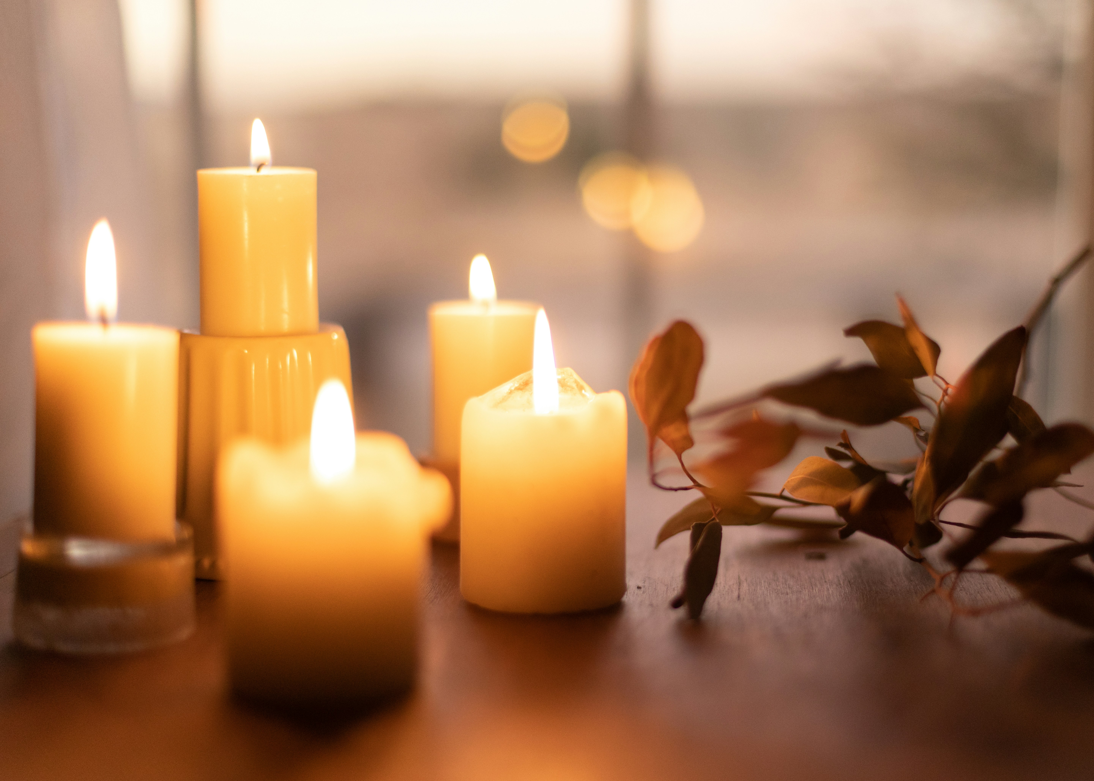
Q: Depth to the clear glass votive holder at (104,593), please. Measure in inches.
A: 24.7 in.
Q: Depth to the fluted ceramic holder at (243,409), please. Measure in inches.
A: 28.3 in.
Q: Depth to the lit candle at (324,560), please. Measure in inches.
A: 22.7 in.
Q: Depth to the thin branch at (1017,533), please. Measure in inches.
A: 25.6 in.
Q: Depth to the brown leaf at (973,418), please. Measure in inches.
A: 25.2 in.
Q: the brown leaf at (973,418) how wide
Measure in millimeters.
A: 26 mm.
